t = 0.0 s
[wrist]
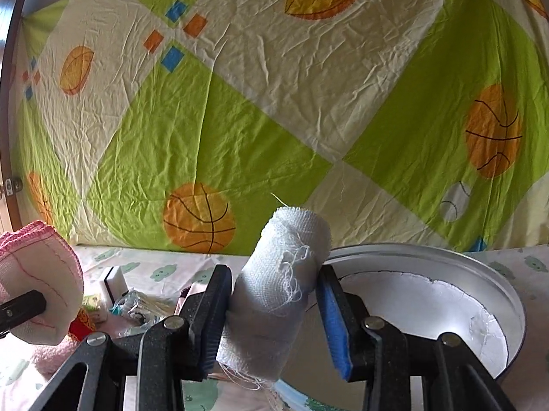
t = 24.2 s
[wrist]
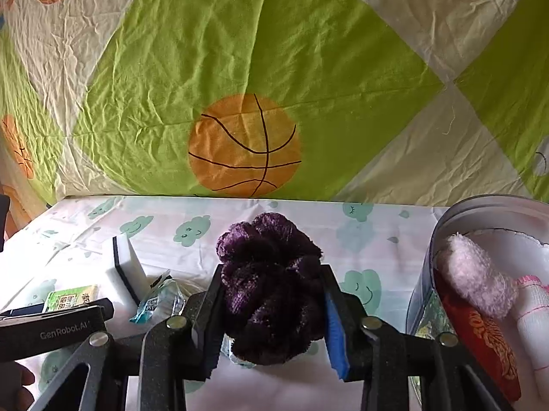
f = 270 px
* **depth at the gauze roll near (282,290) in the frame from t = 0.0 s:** 10.5 cm.
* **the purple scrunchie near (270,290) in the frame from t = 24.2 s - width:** 3.9 cm.
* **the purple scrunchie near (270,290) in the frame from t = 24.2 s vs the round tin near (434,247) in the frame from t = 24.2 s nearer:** The purple scrunchie.
